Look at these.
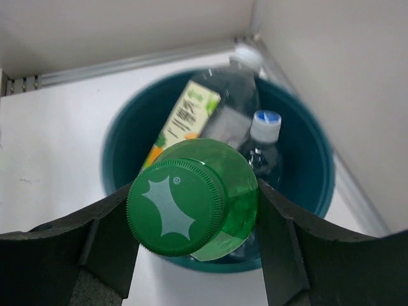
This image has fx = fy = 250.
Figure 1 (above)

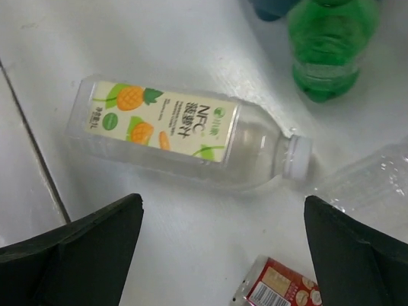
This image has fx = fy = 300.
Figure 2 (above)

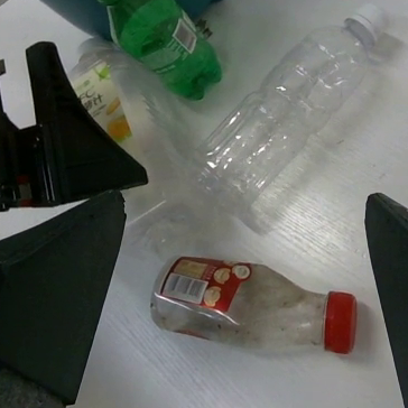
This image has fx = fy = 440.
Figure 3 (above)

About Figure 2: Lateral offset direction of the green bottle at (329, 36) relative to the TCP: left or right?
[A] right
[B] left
A
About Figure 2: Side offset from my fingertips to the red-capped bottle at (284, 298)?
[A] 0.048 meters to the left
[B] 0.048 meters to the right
B
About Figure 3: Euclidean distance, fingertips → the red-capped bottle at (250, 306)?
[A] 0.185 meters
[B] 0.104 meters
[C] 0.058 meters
A
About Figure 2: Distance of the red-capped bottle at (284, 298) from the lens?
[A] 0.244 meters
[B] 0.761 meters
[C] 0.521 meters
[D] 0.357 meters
A
